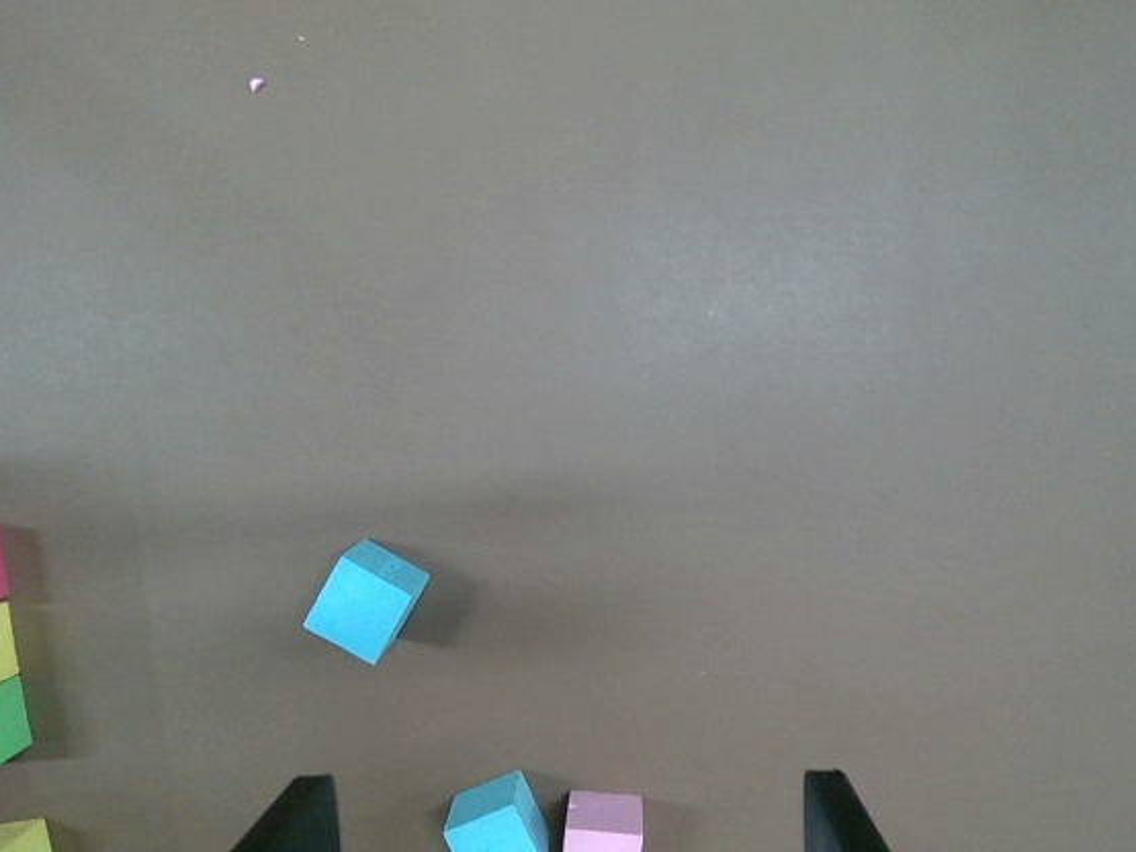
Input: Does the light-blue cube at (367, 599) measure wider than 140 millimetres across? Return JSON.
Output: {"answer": false}
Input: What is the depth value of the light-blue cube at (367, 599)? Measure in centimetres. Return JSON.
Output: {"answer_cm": 56.5}
